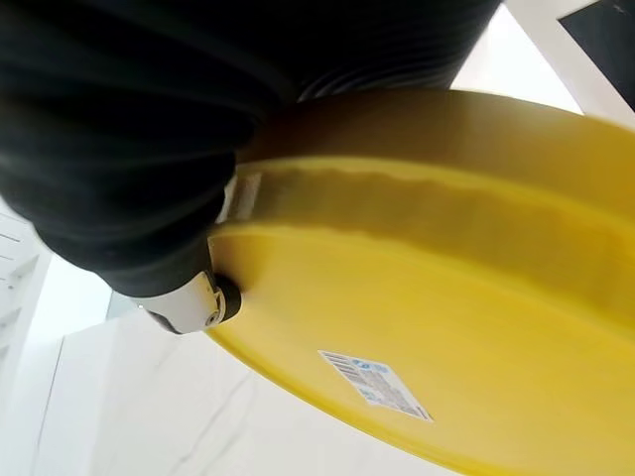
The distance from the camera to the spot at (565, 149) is 0.05 metres.
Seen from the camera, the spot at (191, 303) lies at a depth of 0.09 metres.
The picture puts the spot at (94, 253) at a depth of 0.06 metres.
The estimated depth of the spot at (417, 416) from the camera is 0.17 metres.
